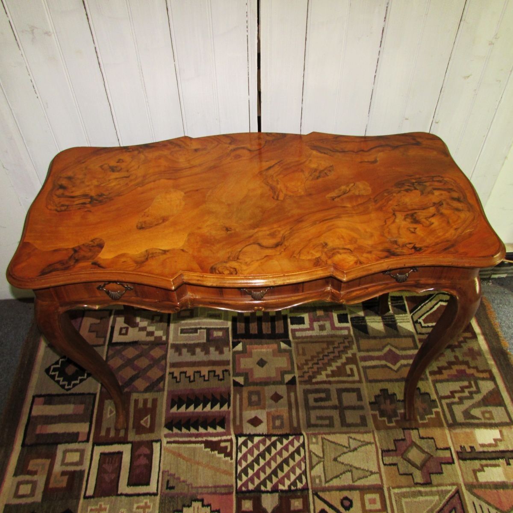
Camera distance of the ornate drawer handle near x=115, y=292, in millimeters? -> roughly 1817 millimeters
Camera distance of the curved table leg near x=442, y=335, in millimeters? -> roughly 1967 millimeters
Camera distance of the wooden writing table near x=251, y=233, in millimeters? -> roughly 1814 millimeters
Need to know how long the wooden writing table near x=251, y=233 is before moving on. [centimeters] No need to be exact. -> roughly 117 centimeters
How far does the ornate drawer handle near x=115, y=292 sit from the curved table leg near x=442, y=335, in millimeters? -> roughly 873 millimeters
